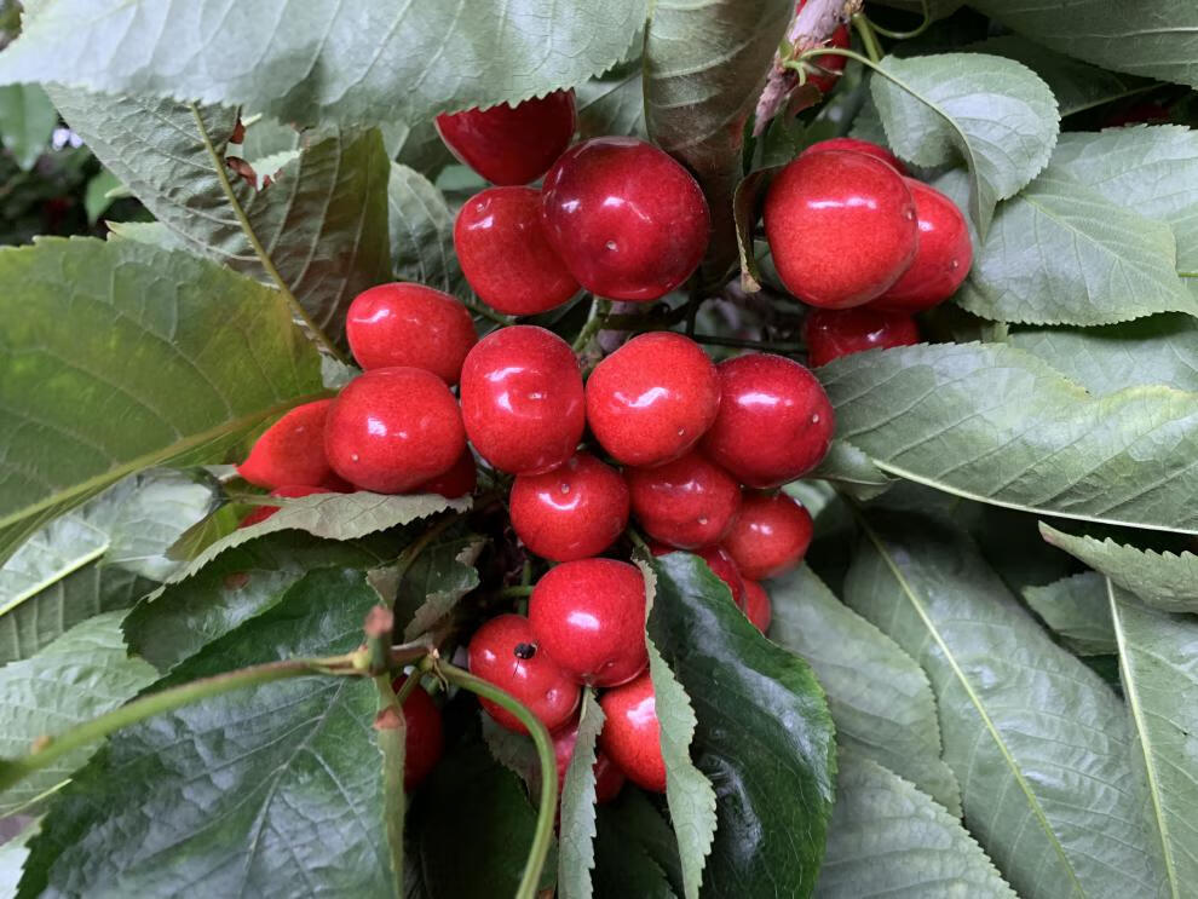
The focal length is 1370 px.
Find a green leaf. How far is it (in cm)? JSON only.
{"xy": [238, 215], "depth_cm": 20.4}
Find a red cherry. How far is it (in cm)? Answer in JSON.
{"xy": [625, 218], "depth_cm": 17.8}
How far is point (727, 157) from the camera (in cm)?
18.4
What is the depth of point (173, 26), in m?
0.16
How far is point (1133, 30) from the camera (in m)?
0.23
